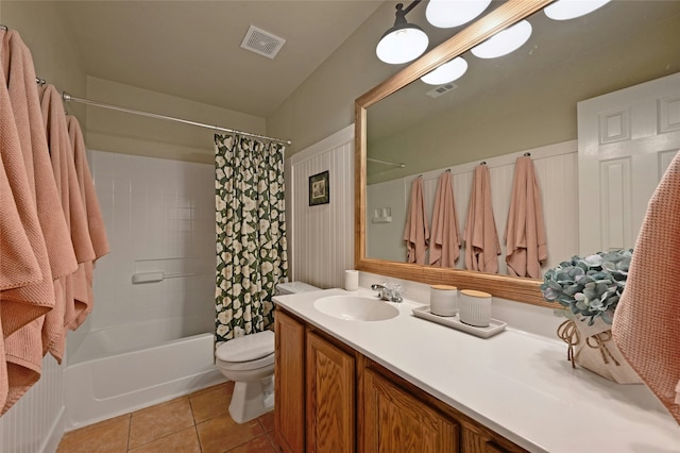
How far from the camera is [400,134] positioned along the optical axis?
1.35 meters

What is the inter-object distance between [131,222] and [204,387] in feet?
5.02

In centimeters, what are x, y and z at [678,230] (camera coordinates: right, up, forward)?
(51, -1, 39)

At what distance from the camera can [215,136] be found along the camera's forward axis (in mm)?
2055

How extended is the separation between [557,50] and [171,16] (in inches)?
76.9

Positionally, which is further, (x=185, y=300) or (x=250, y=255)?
(x=185, y=300)

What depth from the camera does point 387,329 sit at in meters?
0.92

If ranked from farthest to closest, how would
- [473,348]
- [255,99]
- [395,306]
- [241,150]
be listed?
[255,99], [241,150], [395,306], [473,348]

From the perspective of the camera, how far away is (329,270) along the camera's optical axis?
183cm

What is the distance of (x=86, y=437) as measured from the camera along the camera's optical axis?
151 cm

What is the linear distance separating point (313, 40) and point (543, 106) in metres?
1.48

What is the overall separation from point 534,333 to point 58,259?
1462mm

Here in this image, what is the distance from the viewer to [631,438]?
1.38ft

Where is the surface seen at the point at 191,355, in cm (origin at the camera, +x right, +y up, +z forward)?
(-112, -97, 195)

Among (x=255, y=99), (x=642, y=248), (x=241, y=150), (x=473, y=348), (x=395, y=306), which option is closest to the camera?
(x=642, y=248)

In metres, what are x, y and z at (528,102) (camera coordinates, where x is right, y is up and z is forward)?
(0.66, 0.43, 0.90)

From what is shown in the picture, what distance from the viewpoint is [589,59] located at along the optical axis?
772 millimetres

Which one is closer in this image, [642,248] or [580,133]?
[642,248]

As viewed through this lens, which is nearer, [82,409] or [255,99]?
[82,409]

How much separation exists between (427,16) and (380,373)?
1370 mm

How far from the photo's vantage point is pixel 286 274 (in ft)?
7.39

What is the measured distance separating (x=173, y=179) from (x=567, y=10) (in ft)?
9.35

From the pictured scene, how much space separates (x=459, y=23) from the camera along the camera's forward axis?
1047mm
